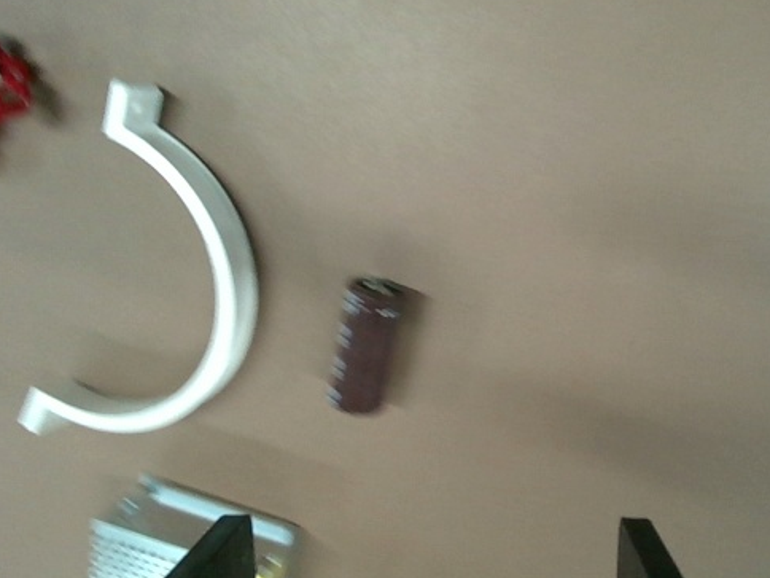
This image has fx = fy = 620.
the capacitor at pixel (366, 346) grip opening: 2.7 centimeters.
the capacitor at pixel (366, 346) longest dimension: 6.6 centimeters.
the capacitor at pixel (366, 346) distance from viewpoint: 28.7 centimeters.
